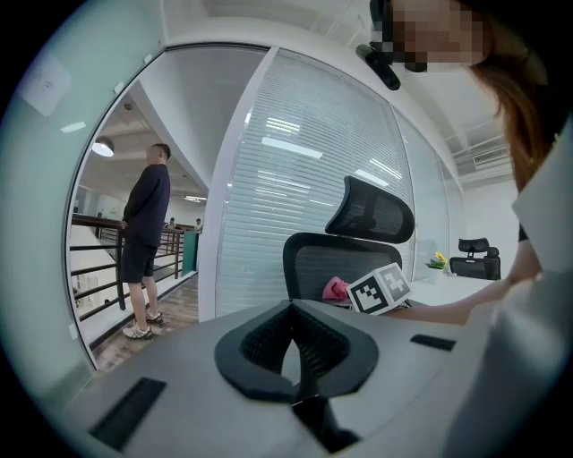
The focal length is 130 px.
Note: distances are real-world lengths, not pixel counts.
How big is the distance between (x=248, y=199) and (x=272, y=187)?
0.311 ft

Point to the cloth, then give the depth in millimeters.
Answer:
(336, 288), 295 millimeters

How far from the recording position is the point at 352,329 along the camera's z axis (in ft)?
0.192

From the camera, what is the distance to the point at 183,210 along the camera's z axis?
12.188ft

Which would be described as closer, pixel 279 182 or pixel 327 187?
pixel 279 182

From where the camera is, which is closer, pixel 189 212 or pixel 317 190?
pixel 317 190

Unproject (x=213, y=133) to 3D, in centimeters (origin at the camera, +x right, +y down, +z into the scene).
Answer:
(-150.2, -195.4, 220.2)

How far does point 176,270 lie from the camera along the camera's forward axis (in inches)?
82.89

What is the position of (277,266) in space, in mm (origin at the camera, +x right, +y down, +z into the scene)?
(-31, 122, 437)

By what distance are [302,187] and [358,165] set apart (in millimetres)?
359

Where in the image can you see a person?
[143, 241]

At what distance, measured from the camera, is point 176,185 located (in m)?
3.515

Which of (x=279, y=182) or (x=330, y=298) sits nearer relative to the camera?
(x=330, y=298)

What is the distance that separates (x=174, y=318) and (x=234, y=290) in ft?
5.343

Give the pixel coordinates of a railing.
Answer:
[98, 258]

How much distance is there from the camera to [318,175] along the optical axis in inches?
20.43

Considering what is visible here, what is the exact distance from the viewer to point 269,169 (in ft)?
1.511

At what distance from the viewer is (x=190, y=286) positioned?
207.4 cm

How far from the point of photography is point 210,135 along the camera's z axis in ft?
7.176

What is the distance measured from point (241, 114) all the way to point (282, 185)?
0.343 m
